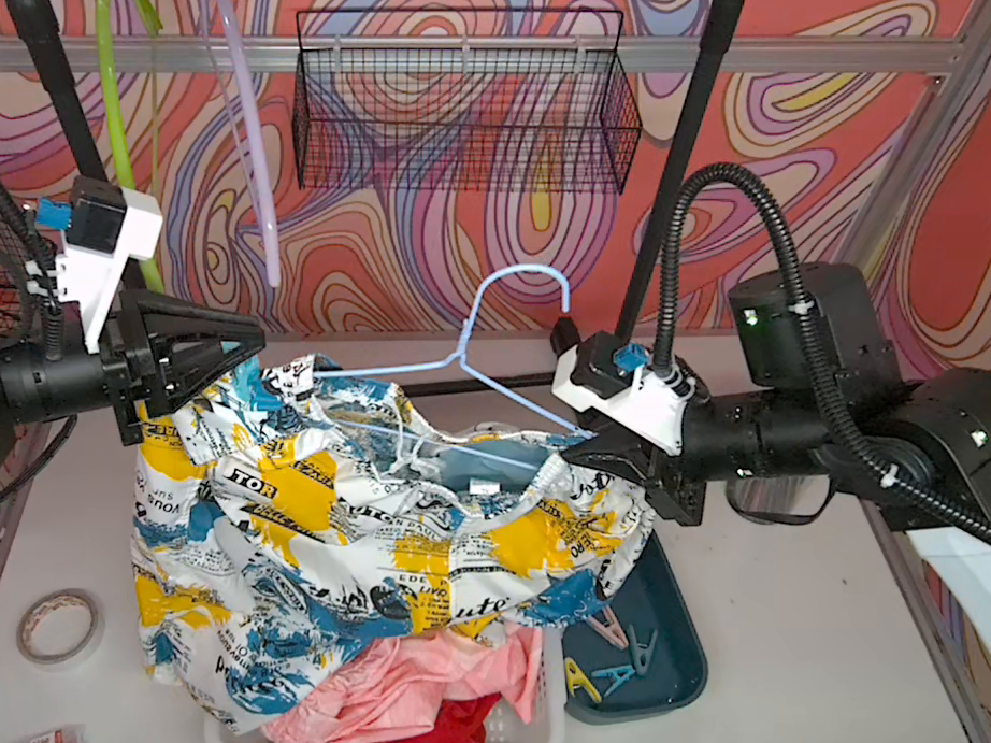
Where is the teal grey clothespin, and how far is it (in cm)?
(641, 652), 89.0 cm
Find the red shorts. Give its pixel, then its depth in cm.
(461, 727), 77.4 cm
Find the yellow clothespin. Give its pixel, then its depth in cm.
(575, 679), 87.1 cm
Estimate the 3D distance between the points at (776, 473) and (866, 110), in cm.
73.8
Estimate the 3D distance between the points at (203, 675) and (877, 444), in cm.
58.8
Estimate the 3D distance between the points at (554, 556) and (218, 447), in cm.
31.6
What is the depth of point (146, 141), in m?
1.017
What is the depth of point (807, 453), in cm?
46.3
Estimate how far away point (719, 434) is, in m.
0.497
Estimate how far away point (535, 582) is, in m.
0.715
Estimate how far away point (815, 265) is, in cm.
45.2
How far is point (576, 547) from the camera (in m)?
0.676
